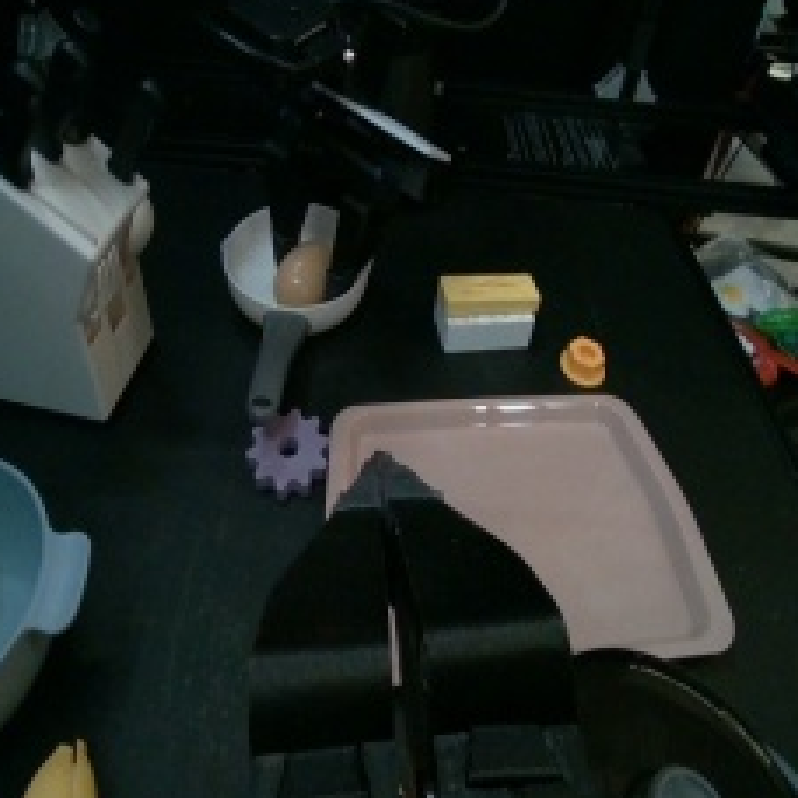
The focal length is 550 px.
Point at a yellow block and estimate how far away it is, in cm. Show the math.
Position in the image: (491, 306)
Edge pixels: (435, 313), (537, 313)
Size in pixels = 537 - 435 = 102 px
True size ≈ 7.5 cm
Distance from the camera = focal length * true size / size in pixels = 550 * 7.5 / 102 = 40.4 cm
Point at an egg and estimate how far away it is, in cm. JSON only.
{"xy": [302, 274], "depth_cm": 38.6}
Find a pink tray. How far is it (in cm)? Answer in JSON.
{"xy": [533, 512], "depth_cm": 33.3}
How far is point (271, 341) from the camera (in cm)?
36.6
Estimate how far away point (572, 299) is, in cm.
45.6
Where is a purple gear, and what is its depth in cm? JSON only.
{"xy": [295, 453], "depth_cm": 35.0}
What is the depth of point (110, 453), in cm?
34.5
